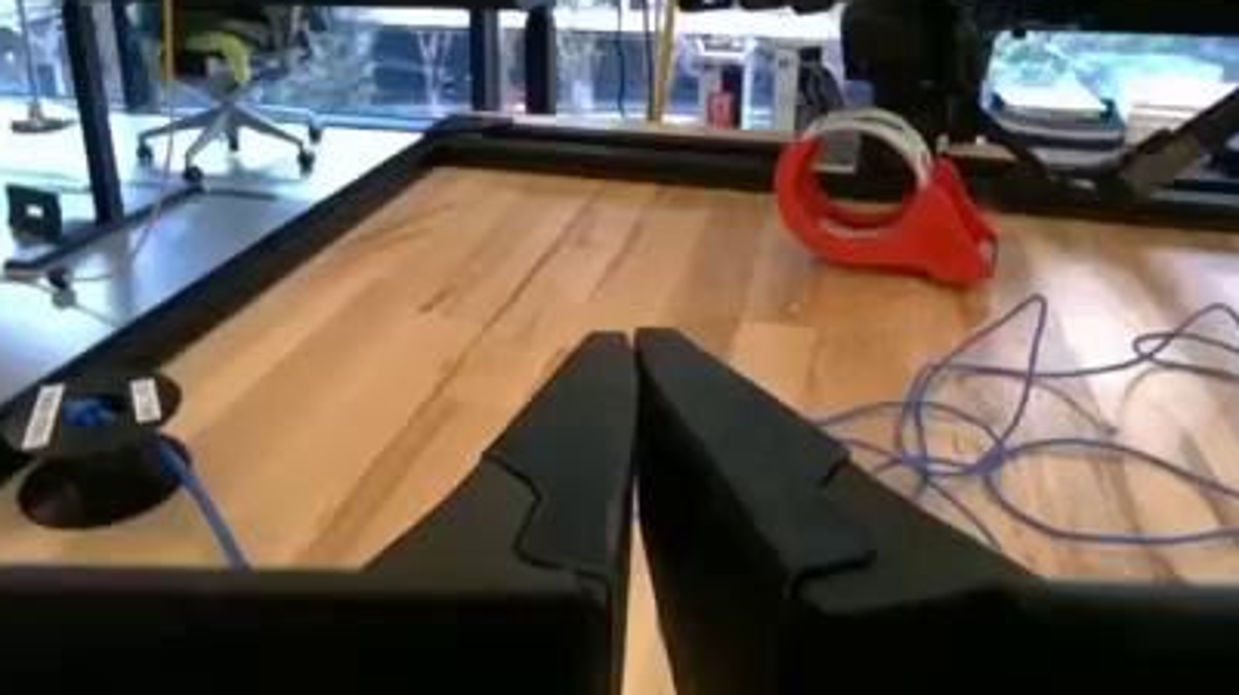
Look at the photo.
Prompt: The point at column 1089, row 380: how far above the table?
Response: Its height is 0.0 in.

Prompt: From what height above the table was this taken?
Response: It's 9.4 in up.

